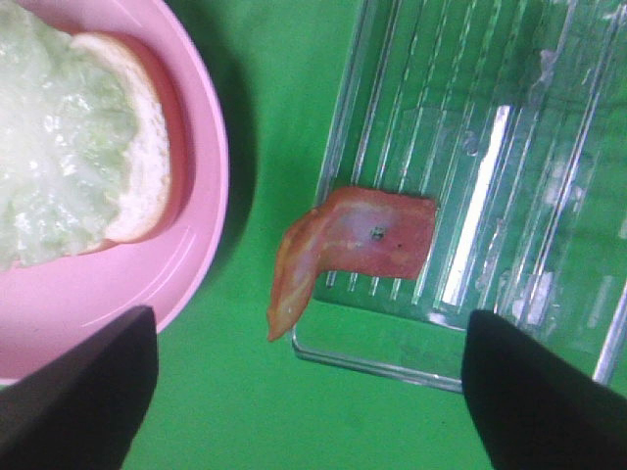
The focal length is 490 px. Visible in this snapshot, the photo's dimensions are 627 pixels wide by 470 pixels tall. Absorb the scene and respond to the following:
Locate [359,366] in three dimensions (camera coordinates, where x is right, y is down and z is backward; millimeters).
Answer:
(23, 77, -255)

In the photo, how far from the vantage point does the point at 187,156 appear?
21.9 centimetres

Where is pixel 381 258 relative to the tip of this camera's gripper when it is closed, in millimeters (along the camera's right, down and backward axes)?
(33, -11, -119)

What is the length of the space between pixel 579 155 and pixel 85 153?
222 millimetres

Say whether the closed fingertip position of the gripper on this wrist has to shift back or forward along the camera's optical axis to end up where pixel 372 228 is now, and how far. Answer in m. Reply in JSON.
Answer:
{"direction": "forward", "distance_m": 0.116}

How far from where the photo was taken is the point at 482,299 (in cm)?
24.6

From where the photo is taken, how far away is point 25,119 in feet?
0.673

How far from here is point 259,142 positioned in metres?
0.232

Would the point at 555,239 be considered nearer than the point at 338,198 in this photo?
No

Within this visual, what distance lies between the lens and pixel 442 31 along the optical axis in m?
0.223

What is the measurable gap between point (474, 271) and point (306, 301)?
0.324 feet

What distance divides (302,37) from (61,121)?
109mm

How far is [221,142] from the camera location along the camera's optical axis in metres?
0.202

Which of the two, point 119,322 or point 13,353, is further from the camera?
point 13,353

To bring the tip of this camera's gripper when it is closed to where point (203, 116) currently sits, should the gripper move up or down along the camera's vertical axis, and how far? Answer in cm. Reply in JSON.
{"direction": "up", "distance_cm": 7.5}

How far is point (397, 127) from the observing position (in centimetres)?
23.1

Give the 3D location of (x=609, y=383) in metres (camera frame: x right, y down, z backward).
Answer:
(0.152, 0.085, -0.254)

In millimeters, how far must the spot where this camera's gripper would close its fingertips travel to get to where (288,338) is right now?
134

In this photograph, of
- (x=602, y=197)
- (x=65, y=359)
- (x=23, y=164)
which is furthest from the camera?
(x=602, y=197)

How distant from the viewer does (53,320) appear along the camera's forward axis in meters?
0.245

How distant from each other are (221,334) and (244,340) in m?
0.012

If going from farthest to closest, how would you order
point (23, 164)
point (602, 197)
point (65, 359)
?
point (602, 197) → point (23, 164) → point (65, 359)

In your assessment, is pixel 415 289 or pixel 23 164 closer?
pixel 23 164

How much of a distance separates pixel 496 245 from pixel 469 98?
7.2cm

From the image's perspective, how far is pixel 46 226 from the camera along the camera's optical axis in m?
0.216

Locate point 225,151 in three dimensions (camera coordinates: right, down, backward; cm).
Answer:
(-3.6, -2.7, -20.3)

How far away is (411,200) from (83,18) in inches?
6.55
